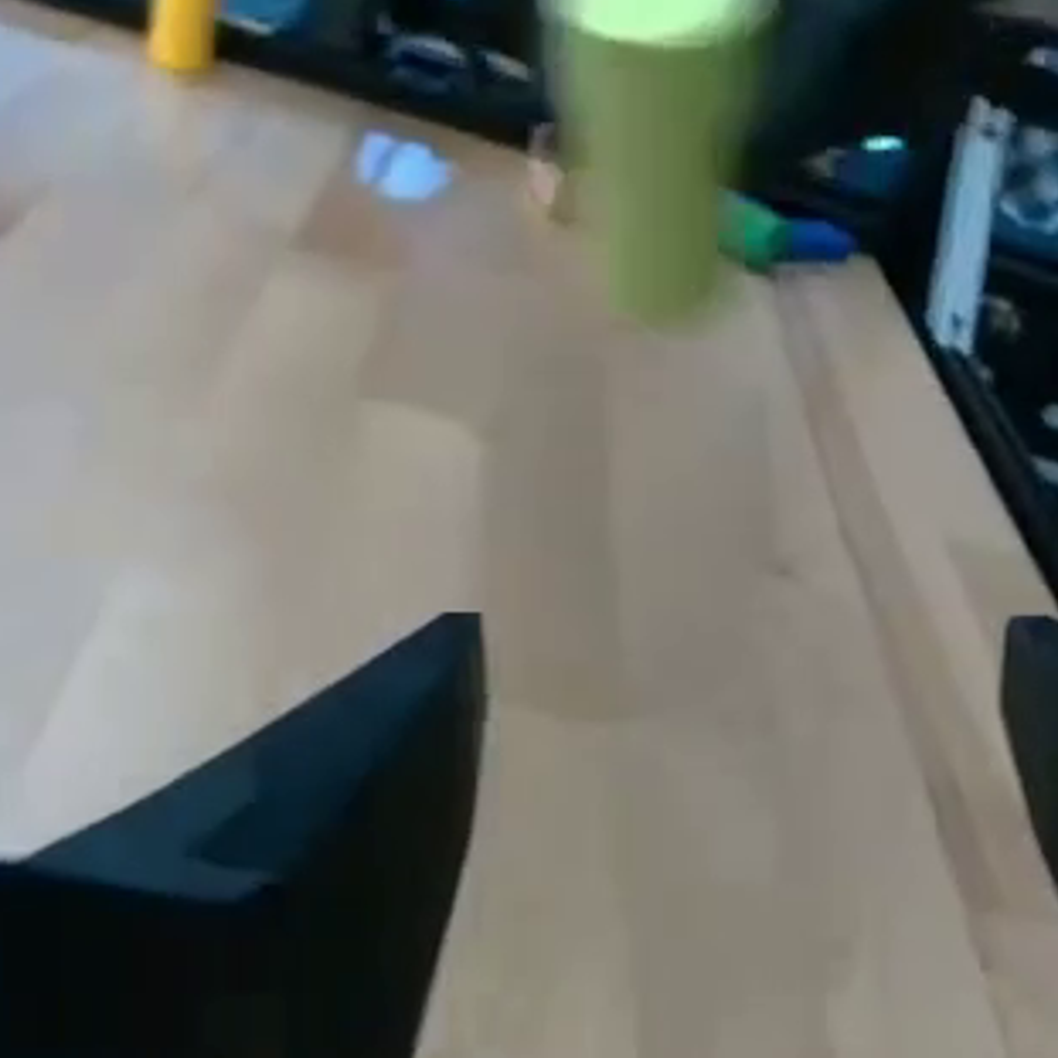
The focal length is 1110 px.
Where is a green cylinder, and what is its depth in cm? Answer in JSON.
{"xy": [658, 5], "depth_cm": 16.7}
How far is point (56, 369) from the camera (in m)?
0.34
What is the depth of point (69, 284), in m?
0.38
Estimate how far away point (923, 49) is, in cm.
22.0
